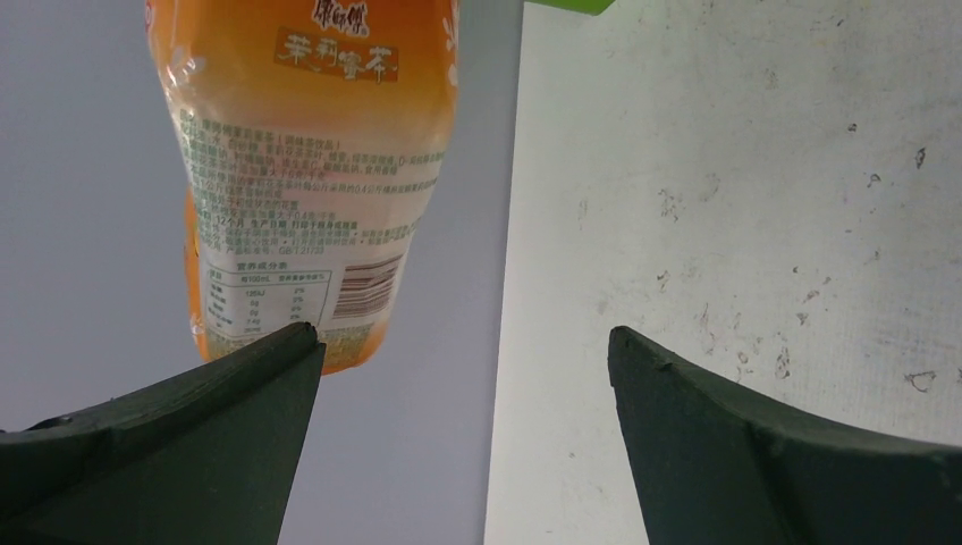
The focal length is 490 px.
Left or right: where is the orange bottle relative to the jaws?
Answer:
left
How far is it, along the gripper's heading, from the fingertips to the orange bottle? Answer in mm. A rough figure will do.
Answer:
11
